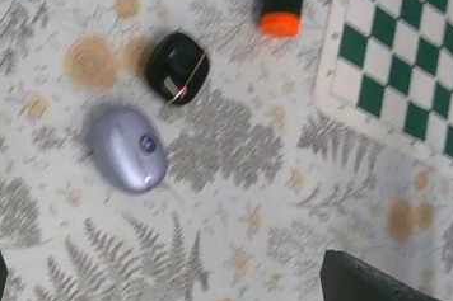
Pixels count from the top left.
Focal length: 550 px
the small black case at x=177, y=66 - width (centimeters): 5
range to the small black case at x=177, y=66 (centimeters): 40
